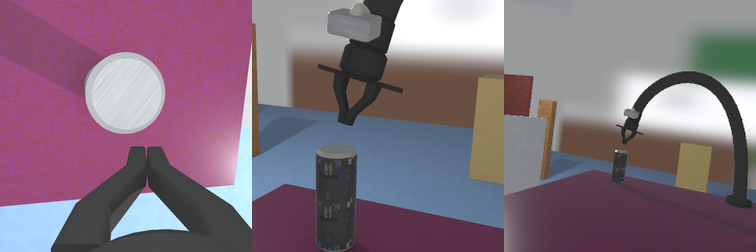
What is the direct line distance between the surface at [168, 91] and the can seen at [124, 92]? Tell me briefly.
15.7 cm or so.
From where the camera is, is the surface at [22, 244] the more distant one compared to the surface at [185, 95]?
Yep.
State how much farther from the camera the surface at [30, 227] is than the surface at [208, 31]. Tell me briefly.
84.2 cm, approximately.
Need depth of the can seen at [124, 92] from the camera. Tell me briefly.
Close to 14.0 cm.
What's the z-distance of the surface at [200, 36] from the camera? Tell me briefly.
Somewhere near 27.7 cm.
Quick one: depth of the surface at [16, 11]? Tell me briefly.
About 23.6 cm from the camera.
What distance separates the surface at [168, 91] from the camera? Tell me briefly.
Around 28.5 cm.
